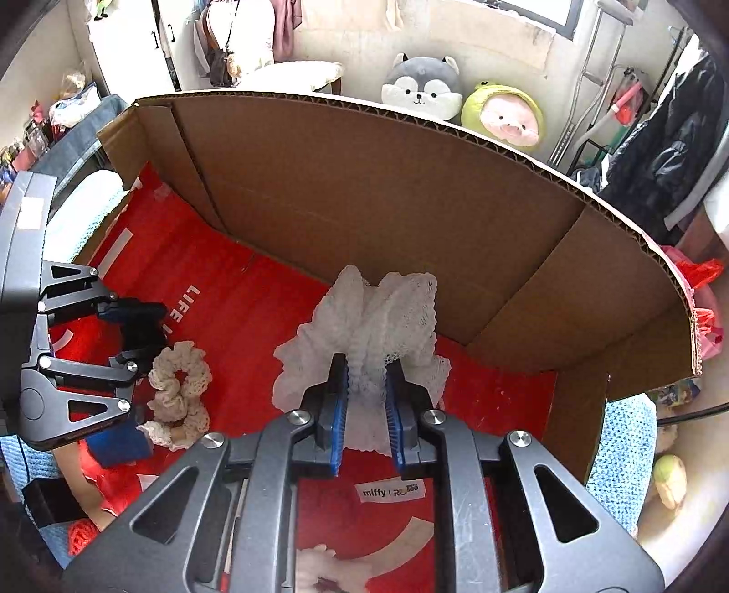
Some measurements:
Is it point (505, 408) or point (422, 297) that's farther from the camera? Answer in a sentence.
Point (505, 408) sits farther back.
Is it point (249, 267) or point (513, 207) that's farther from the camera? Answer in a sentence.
Point (249, 267) sits farther back.
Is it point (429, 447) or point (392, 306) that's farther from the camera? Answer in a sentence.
Point (392, 306) sits farther back.
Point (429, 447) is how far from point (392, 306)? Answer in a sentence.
That's roughly 0.067 m.
